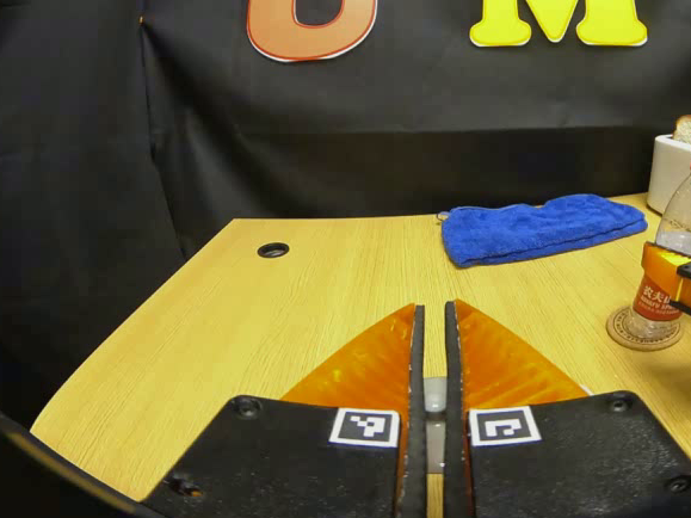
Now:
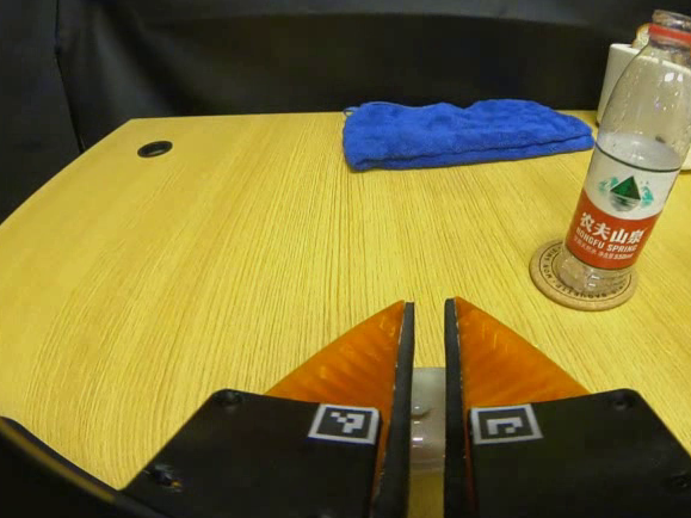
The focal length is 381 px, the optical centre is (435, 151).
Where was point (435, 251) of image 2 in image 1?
[536, 325]
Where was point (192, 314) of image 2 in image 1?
hidden
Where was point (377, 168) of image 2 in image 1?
[478, 265]
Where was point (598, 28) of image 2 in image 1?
[644, 124]
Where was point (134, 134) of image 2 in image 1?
[246, 234]
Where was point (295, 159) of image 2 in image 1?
[406, 259]
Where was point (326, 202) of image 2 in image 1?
[443, 294]
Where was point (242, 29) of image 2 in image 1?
[341, 142]
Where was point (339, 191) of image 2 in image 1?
[451, 285]
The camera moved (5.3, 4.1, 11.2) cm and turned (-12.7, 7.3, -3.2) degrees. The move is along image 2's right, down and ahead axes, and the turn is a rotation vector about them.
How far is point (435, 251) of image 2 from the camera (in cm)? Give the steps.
Match in image 1: (536, 325)
Lens distortion: too large to triangulate
Depth by eye ≈ 30.0 cm
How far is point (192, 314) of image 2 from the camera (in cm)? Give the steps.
Match in image 1: hidden, so can't triangulate
Depth by eye ≈ 20.2 cm
